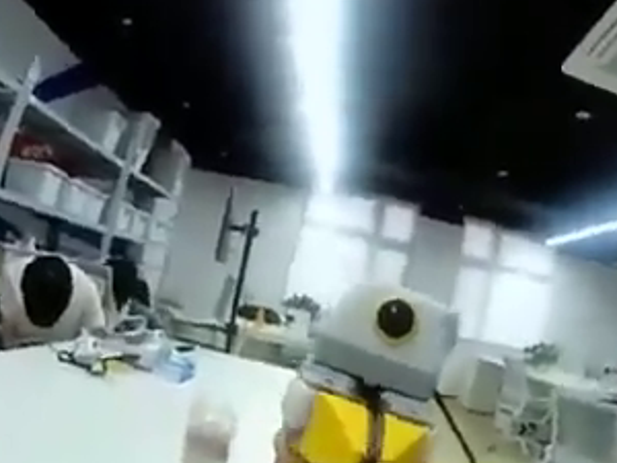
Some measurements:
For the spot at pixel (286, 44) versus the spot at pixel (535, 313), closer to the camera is the spot at pixel (286, 44).
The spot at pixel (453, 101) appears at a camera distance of 9.2 feet.
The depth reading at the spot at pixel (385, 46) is 8.0 feet.
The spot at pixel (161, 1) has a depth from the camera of 7.9 feet.
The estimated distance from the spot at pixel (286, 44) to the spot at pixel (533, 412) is 11.6 feet.
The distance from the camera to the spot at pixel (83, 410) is 2.6 feet.
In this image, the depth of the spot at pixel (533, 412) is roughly 10.4 feet.
